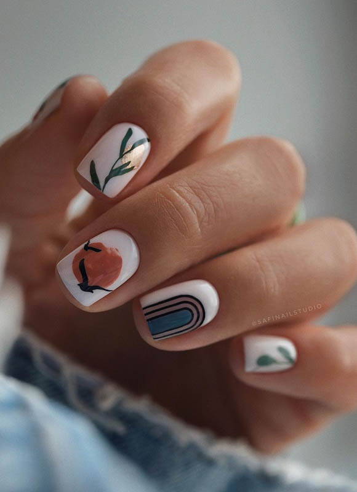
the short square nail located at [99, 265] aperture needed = 1 centimeter
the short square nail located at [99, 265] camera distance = 12 centimeters
